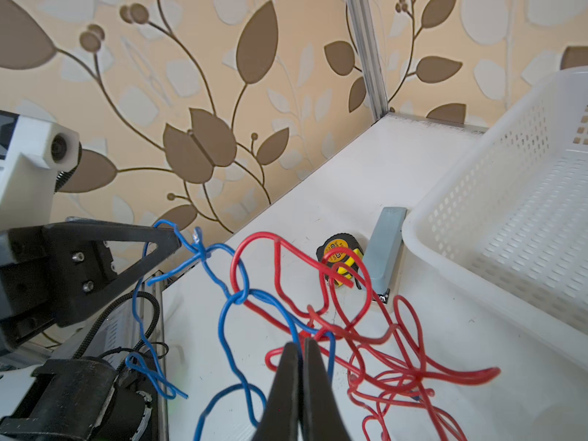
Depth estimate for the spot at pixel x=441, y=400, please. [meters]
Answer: Somewhere near 0.250 m.
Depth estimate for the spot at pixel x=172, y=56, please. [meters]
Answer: Somewhere near 0.464 m.
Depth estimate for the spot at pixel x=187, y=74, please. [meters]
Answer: Somewhere near 0.486 m.
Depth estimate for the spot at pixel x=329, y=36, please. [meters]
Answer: Somewhere near 0.576 m.
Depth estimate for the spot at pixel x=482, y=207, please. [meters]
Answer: Somewhere near 0.320 m.
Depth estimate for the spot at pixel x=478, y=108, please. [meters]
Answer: Somewhere near 0.482 m.
